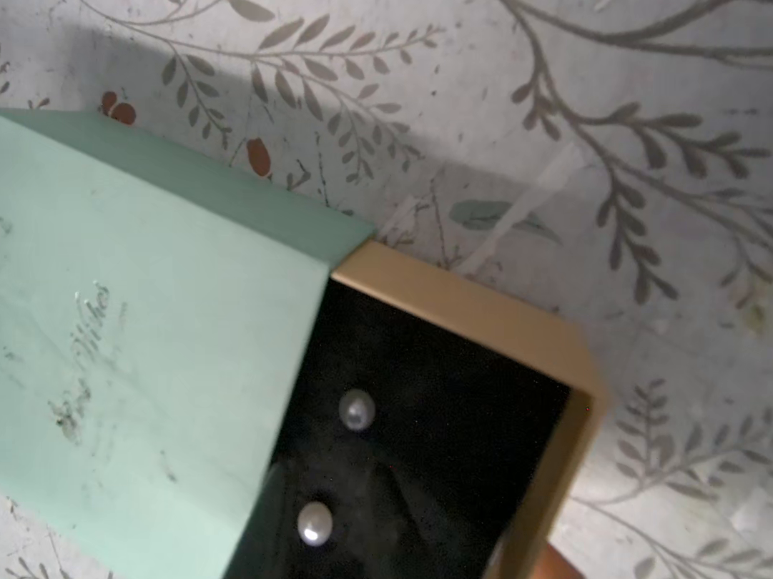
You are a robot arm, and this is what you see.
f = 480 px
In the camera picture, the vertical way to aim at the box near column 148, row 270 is up.
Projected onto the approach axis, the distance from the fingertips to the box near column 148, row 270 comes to one inch.
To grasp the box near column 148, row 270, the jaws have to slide left.
